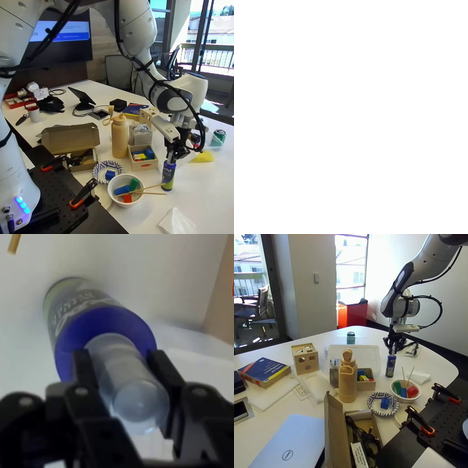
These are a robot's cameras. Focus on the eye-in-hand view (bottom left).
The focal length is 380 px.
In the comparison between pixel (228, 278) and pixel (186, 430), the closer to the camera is pixel (186, 430).
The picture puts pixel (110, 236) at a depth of 32 centimeters.
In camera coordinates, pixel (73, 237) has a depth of 32 centimeters.
